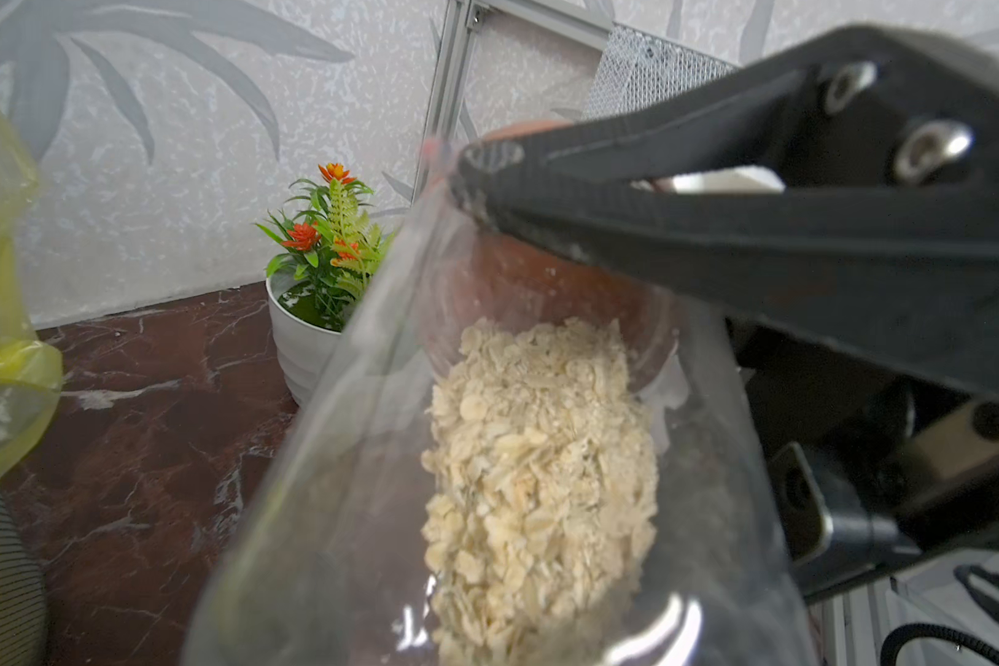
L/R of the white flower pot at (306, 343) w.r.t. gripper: Left
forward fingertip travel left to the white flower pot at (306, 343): 23.4 centimetres
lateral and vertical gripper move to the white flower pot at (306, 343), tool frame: 16.3 centimetres left and 5.8 centimetres down
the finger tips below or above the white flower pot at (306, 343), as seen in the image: Below
